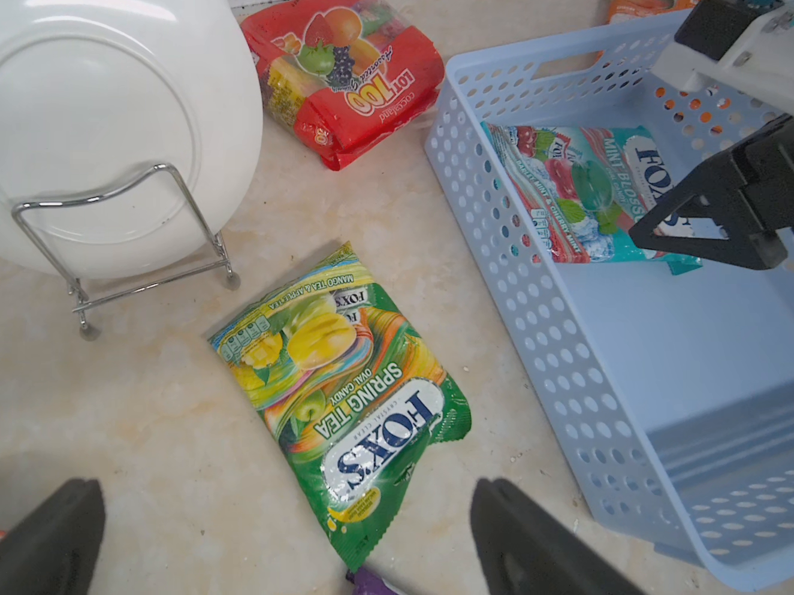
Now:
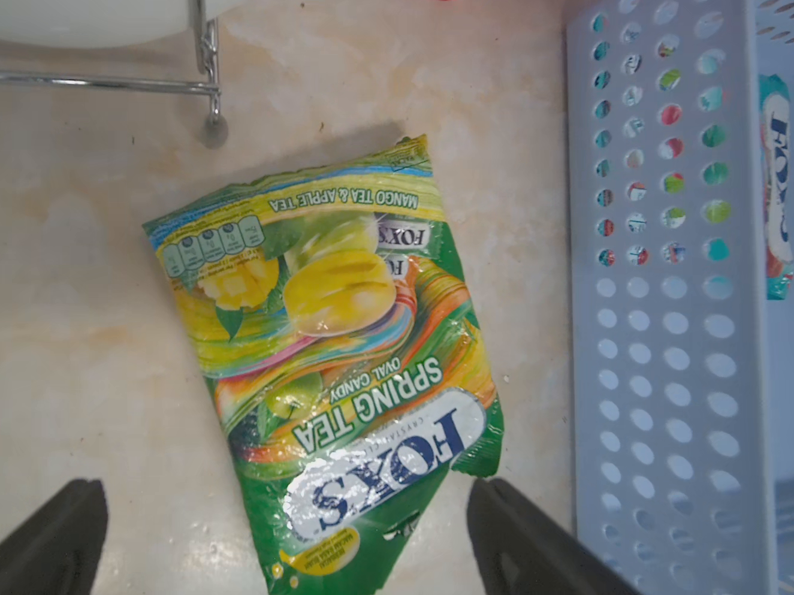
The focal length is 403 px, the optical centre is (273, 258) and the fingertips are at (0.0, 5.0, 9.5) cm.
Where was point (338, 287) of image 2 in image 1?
[318, 338]
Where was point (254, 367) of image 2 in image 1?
[282, 396]
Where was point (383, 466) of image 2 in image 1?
[378, 437]
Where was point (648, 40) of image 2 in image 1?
[455, 146]
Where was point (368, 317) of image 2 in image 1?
[341, 349]
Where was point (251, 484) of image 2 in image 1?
[299, 468]
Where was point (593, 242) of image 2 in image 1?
[485, 261]
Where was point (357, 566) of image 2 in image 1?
[381, 508]
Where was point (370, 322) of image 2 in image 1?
[343, 352]
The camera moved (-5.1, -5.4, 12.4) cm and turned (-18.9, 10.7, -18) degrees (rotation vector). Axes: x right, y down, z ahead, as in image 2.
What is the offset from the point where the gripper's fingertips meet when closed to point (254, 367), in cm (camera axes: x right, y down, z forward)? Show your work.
In image 1: (282, 396)
Lens distortion: small
Without the rotation = (282, 396) rotated by (18.9, -10.7, 18) degrees = (187, 246)
Disparity in y = 246 - 367 = -121 px
Pixels from centre = 246 - 258 = -12 px
Depth = (focal length · move down - pixels from centre · move ahead) / disparity = (403 · (-5.4) - (-12) · 12.4) / (-121) = (-2176.2 - (-148.8)) / (-121) = -2027.4 / (-121) = 16.8 cm
Right of the camera ≈ -0.8 cm
Down from the camera ≈ 4.2 cm
From the fingertips = (right, down, depth) - fingertips = (-0.8, 4.2, 16.8) - (0.0, 5.0, 9.5) = (-0.8, -0.8, 7.3) cm
If I closed now, would that point be between the fingertips? no
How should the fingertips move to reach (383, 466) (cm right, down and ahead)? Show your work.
In image 1: (378, 437)
Lens distortion: small
Without the rotation = (378, 437) rotated by (18.9, -10.7, 18) degrees = (261, 303)
Disparity in y = 303 - 466 = -163 px
Pixels from centre = 303 - 258 = 45 px
Depth = (focal length · move down - pixels from centre · move ahead) / disparity = (403 · (-5.4) - 45 · 12.4) / (-163) = (-2176.2 - 558) / (-163) = -2734.2 / (-163) = 16.8 cm
Right of the camera ≈ 4.6 cm
Down from the camera ≈ 8.1 cm
From the fingertips = (right, down, depth) - fingertips = (4.6, 8.1, 16.8) - (0.0, 5.0, 9.5) = (4.6, 3.1, 7.3) cm
If I closed now, would that point be between the fingertips? no
